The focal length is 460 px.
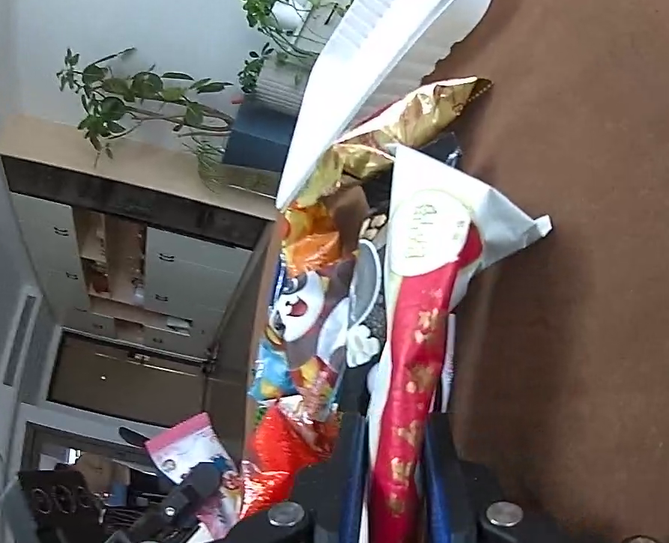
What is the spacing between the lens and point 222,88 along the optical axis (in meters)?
2.340

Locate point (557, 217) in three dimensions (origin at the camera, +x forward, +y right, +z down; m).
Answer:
(0.119, 0.063, -0.016)

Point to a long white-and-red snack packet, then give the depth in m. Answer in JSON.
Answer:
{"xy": [412, 359], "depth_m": 0.104}

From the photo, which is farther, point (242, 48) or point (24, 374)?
point (24, 374)

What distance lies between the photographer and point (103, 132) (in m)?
2.316

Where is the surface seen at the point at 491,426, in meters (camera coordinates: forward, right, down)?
(0.124, 0.045, 0.045)

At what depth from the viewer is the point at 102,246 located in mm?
3696

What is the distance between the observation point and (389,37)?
0.333m

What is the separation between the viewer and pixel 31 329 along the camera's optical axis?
13.700 feet

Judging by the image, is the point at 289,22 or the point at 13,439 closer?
the point at 289,22

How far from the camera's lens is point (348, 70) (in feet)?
1.336

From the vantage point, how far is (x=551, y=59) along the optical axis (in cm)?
13.6

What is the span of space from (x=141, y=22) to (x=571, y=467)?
2741mm

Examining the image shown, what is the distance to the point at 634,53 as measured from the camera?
99 millimetres

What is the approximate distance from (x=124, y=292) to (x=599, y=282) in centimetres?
474.6

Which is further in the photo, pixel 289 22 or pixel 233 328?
pixel 233 328

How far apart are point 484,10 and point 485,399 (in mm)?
173

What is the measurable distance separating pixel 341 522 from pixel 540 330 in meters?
0.075
